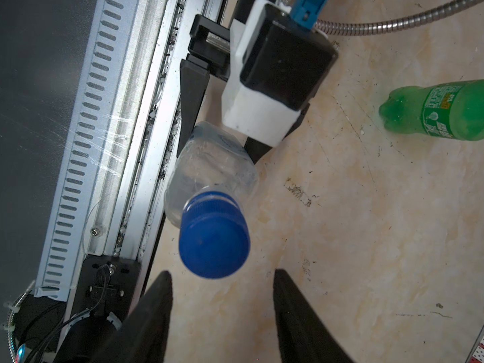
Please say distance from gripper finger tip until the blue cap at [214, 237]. approx. 2.0 cm
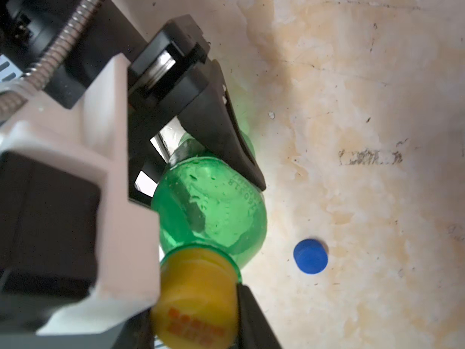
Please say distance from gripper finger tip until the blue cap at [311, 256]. approx. 21.2 cm
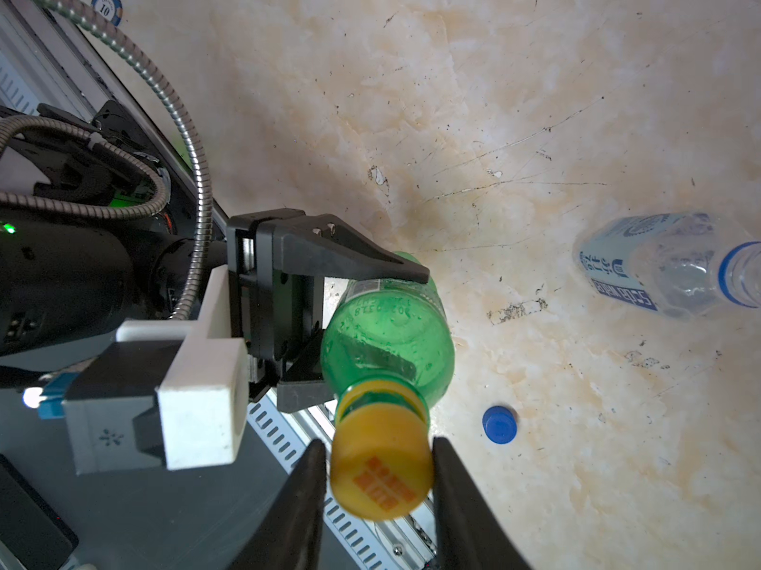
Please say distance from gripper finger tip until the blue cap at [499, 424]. approx. 27.2 cm
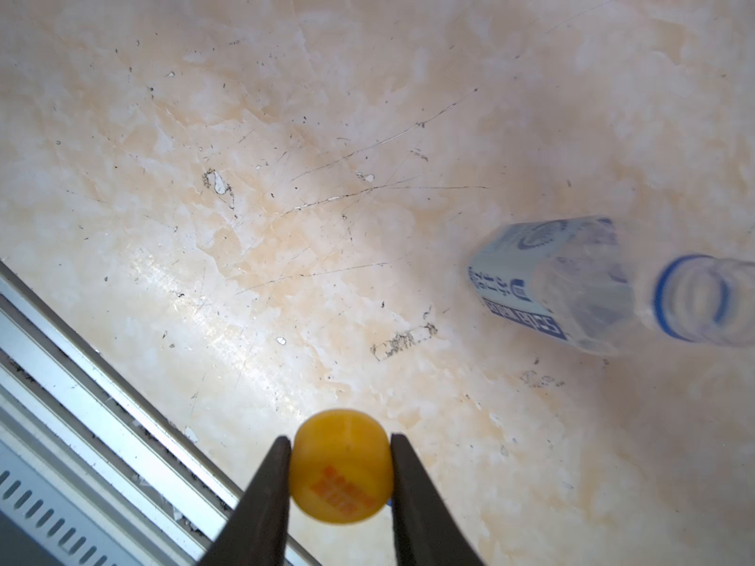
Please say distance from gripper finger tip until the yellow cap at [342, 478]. approx. 1.4 cm
